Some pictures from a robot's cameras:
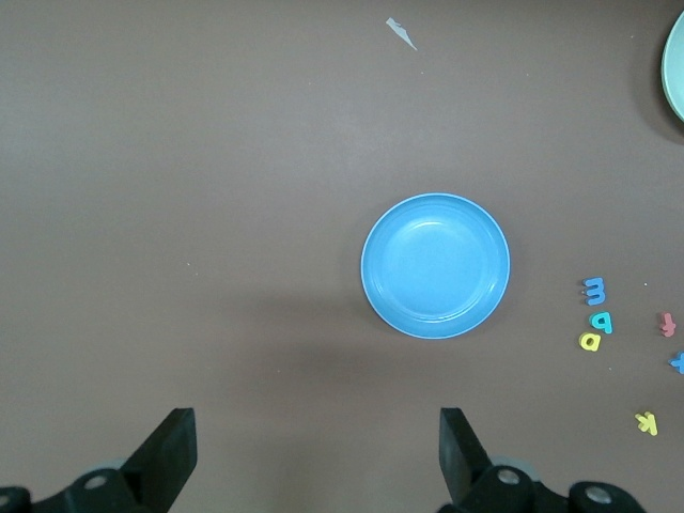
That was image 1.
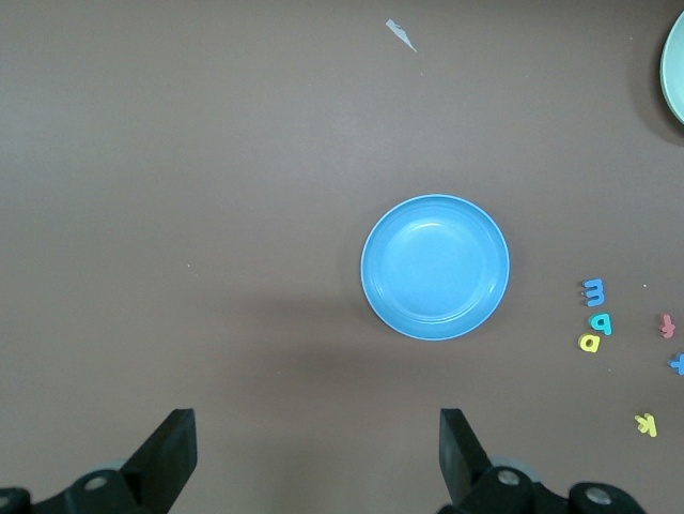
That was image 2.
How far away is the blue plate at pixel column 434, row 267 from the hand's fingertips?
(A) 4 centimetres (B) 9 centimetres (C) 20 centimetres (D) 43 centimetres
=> D
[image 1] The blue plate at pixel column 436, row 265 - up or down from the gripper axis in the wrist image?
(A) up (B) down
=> A
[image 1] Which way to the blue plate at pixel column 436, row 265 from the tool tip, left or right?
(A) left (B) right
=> B
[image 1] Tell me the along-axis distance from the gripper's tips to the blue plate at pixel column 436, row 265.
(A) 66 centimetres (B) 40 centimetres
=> B
